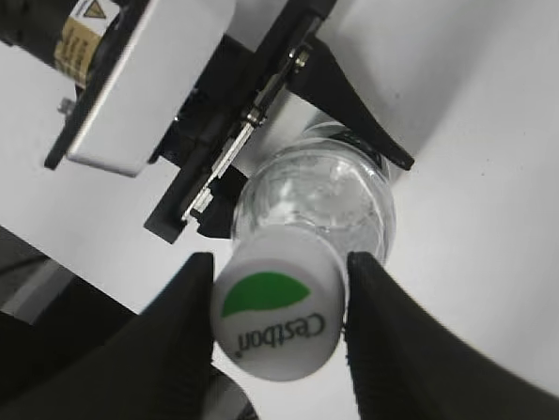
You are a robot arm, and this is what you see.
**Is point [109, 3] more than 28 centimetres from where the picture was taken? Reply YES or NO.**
NO

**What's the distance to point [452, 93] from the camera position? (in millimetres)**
approximately 237 millimetres

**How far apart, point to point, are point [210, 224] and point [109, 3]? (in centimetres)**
approximately 10.3 centimetres

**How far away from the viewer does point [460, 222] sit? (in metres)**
approximately 0.257 metres

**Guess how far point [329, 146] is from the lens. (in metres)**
approximately 0.157 metres

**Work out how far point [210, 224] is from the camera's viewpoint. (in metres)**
approximately 0.221 metres

